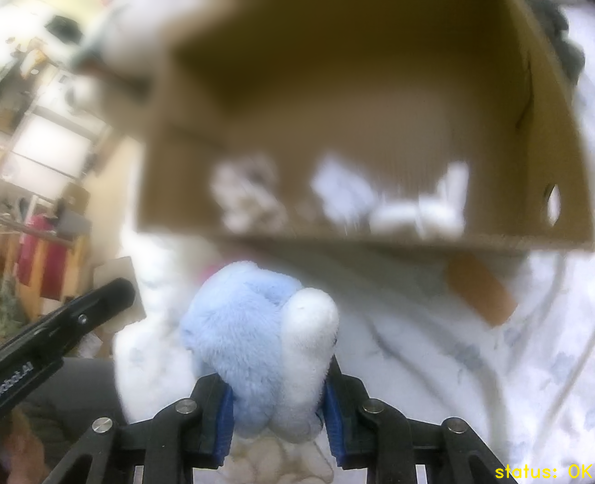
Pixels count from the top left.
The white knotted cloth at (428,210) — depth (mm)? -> about 167 mm
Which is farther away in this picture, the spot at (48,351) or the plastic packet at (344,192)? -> the plastic packet at (344,192)
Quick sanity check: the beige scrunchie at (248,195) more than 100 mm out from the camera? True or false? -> true
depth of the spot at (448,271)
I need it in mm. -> about 169 mm
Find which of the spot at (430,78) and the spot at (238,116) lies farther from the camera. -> the spot at (238,116)
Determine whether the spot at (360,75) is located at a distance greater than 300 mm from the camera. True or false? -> false
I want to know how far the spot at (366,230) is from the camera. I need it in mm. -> about 196 mm
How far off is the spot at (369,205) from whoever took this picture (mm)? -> about 196 mm
